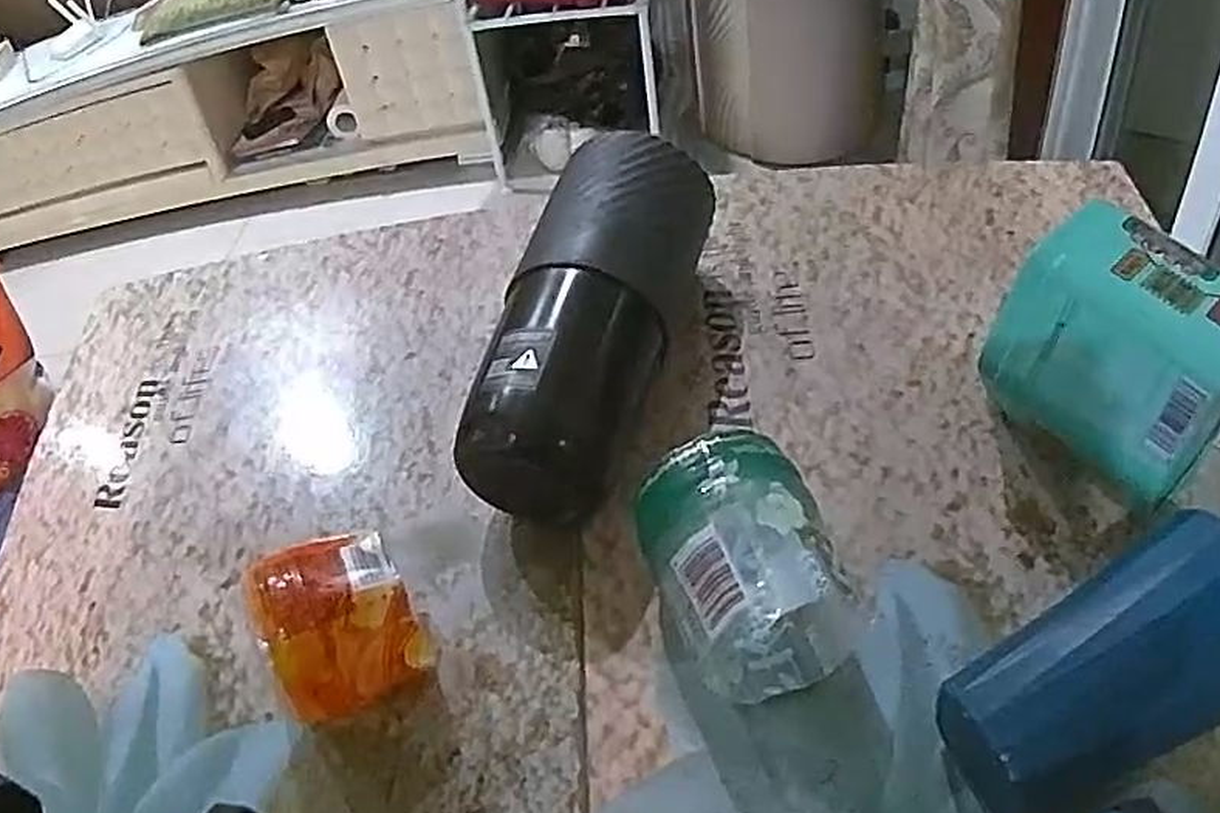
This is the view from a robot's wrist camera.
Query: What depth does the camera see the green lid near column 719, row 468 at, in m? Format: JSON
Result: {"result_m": 0.324}
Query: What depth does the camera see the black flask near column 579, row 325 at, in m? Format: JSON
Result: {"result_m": 0.361}
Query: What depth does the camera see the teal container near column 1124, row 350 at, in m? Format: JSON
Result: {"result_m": 0.315}
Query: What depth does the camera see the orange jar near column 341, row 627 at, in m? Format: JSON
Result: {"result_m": 0.313}
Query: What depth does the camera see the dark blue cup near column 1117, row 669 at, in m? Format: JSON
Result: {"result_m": 0.276}
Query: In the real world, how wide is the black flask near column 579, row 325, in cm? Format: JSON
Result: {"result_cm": 7.2}
